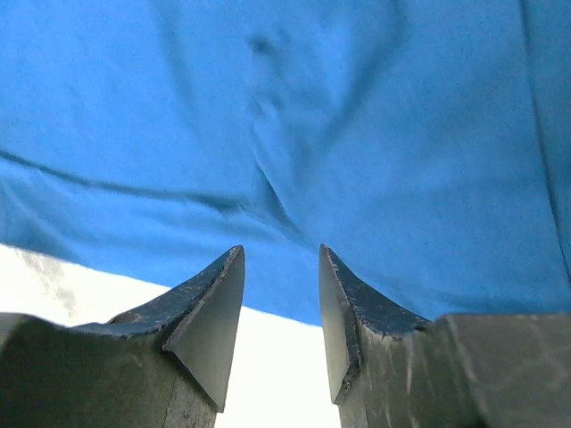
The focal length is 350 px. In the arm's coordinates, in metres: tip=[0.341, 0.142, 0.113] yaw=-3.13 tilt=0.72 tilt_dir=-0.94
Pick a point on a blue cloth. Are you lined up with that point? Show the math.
Blue cloth: pixel (393, 133)
Going straight down, the gripper lands at: (354, 198)
Gap right in the picture ~ 0.023 m
Gap up in the picture ~ 0.045 m
Picture right, in the arm's axes = (cos(yaw), sin(yaw)) = (cos(-3.13), sin(-3.13)) = (-1.000, -0.012)
Picture up, in the arm's axes = (-sin(yaw), cos(yaw)) = (0.012, -1.000)
Move = gap right * picture right + gap up * picture up = 0.023 * (-1.000, -0.012) + 0.045 * (0.012, -1.000) = (-0.022, -0.045) m
New position = tip + move = (0.341, 0.142) + (-0.022, -0.045) = (0.319, 0.097) m
Length of the move = sqrt((-0.022)**2 + (-0.045)**2) = 0.050 m
Lined up (within 0.02 m)? 0.050 >= 0.02, so no
